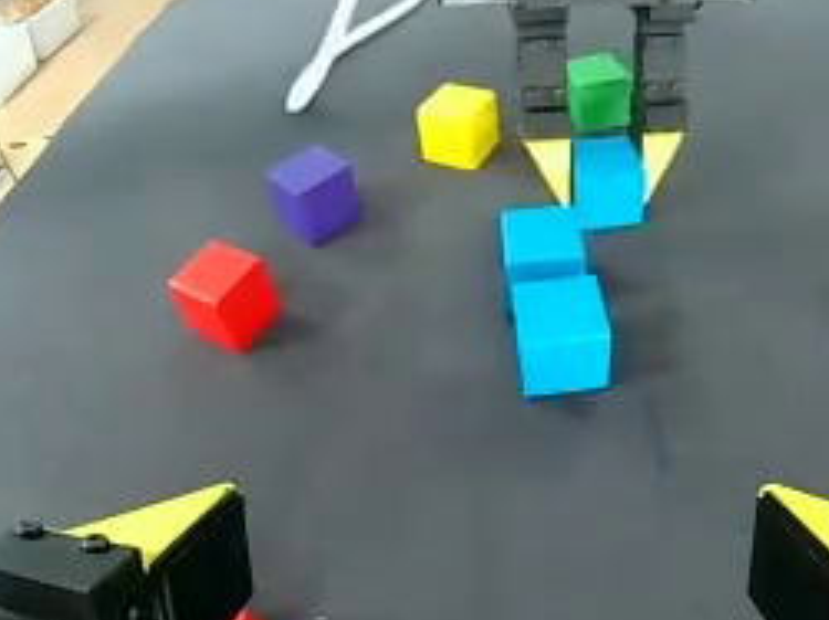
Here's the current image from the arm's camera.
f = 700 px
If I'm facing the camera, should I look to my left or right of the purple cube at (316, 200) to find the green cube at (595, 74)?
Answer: left
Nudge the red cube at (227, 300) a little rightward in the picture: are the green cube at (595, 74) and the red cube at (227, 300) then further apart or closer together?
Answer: closer together
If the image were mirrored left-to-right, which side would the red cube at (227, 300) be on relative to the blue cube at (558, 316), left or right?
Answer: right
